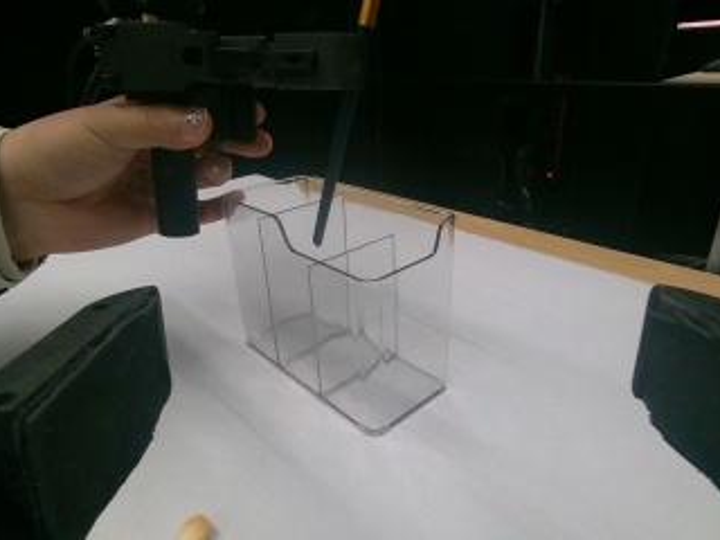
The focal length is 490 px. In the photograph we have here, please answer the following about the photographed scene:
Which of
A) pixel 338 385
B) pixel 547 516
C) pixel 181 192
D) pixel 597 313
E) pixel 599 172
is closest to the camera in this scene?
pixel 547 516

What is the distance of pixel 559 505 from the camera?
0.206 m

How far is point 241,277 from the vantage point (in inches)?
11.71

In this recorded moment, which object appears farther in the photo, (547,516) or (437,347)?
(437,347)

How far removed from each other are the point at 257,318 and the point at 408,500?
14.0cm

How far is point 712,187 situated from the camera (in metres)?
1.824

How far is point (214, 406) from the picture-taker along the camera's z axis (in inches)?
10.60

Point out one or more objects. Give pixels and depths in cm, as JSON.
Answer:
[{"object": "organiser", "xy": [352, 304], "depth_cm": 21.7}]

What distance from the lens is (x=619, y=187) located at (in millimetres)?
1583

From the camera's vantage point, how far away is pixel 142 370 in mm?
81

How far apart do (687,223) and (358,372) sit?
83.62 inches

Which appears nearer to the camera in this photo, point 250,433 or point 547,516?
point 547,516

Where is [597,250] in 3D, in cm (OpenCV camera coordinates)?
(23.5, -1.9, 48.6)

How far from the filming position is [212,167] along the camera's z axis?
296mm

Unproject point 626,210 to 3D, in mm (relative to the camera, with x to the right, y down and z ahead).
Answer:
(859, -192, 1580)

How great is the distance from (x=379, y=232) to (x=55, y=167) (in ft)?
0.571

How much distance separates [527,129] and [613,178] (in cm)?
48.6

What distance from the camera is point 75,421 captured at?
6.4 centimetres
